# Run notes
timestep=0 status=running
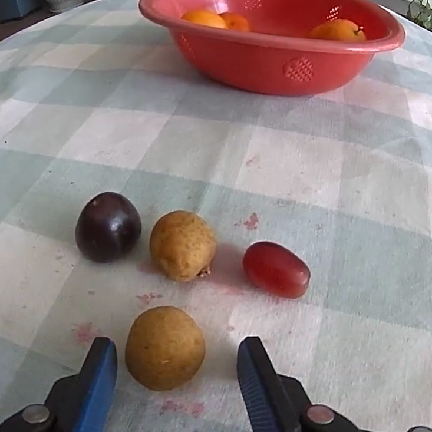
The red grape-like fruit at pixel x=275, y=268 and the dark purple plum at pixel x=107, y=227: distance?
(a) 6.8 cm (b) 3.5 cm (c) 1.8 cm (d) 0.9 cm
a
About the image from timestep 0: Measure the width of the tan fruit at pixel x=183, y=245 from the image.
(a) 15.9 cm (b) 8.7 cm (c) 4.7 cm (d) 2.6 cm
d
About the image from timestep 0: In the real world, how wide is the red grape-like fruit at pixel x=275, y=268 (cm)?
1.9 cm
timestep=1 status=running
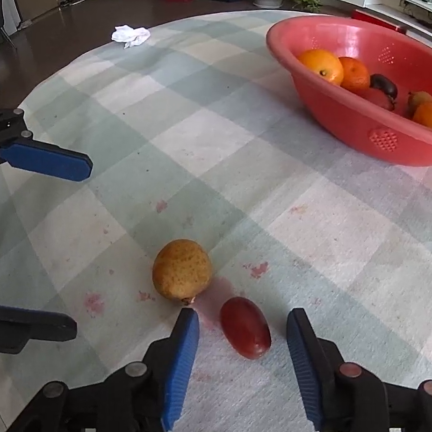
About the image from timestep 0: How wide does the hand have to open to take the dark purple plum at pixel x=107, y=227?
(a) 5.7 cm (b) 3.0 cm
b
